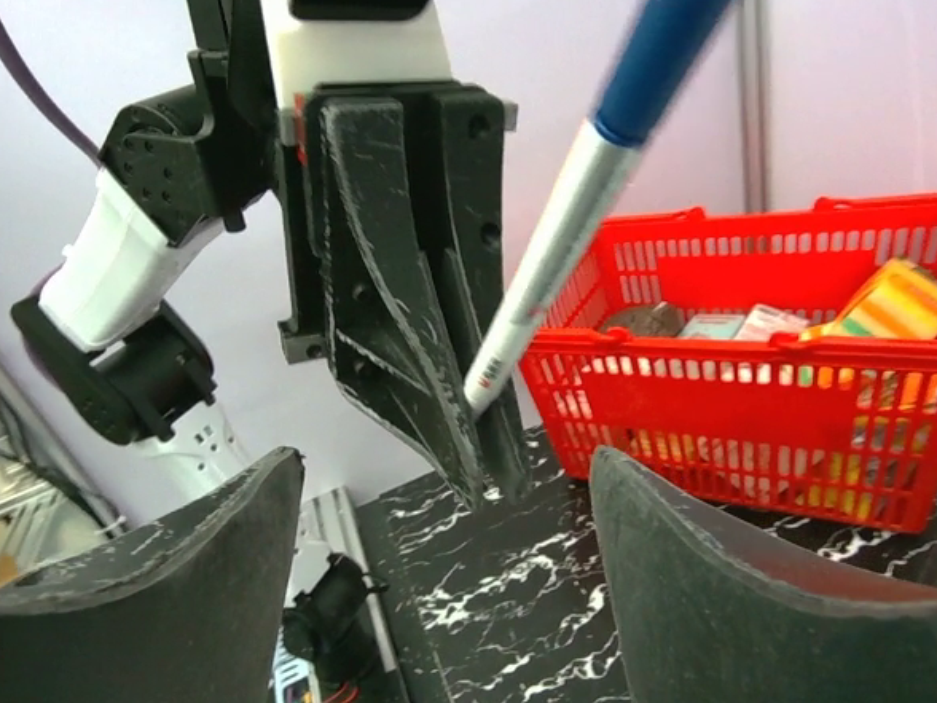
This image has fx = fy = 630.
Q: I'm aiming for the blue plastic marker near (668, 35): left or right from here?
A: Right
